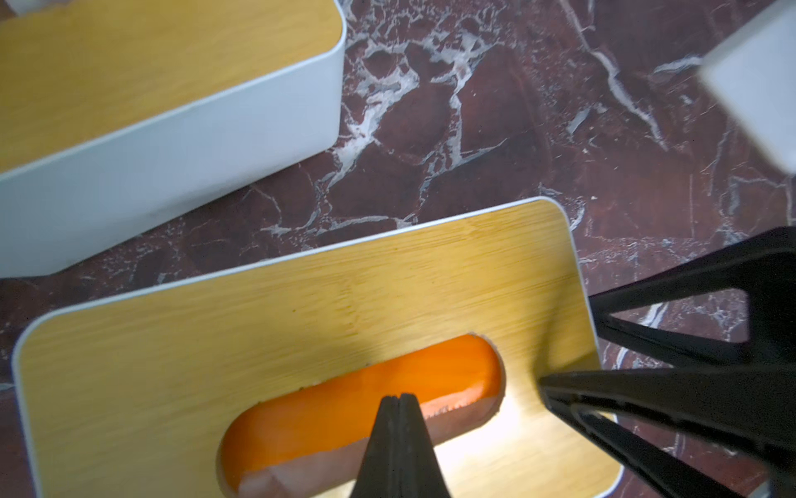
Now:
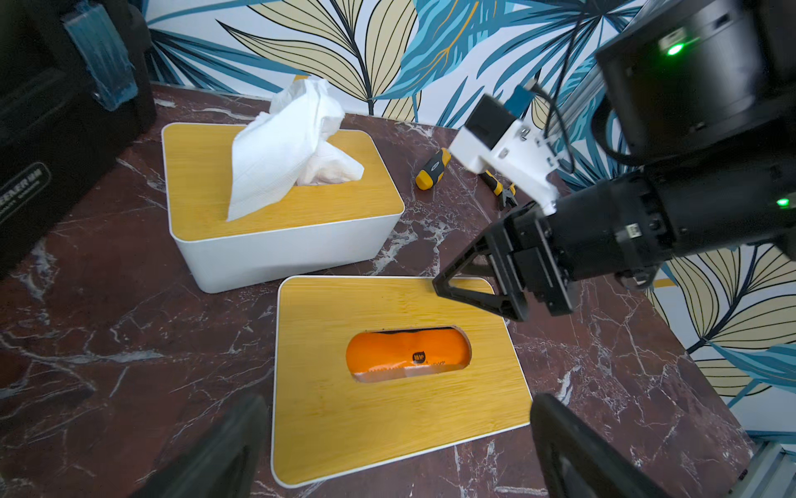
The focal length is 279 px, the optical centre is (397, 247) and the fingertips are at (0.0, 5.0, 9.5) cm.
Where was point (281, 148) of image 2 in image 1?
out of view
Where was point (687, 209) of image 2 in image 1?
out of view
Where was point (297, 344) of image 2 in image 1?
[89, 480]
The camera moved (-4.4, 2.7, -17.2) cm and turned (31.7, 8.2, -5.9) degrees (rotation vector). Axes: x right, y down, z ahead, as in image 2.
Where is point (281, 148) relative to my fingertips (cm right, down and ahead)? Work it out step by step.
Same point in image 1: out of view, so can't triangulate
Depth ≈ 20.6 cm
Right of the camera ≈ -8.6 cm
Down from the camera ≈ -6.9 cm
Offset = (right, down, depth) − fingertips = (-8.6, -6.9, 20.6) − (0.0, 5.0, 9.5) = (-8.6, -11.9, 11.1) cm
Between the fingers? no
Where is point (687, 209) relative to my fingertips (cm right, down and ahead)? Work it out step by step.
Same point in image 1: out of view, so can't triangulate
Depth ≈ 14.7 cm
Right of the camera = (x − centre x) × depth ÷ focal length = (687 − 397) × 14.7 ÷ 279 = 15.3 cm
Down from the camera = (y − centre y) × depth ÷ focal length = (209 − 247) × 14.7 ÷ 279 = -2.0 cm
Offset = (right, down, depth) − fingertips = (15.3, -2.0, 14.7) − (0.0, 5.0, 9.5) = (15.3, -7.0, 5.2) cm
Between the fingers? no
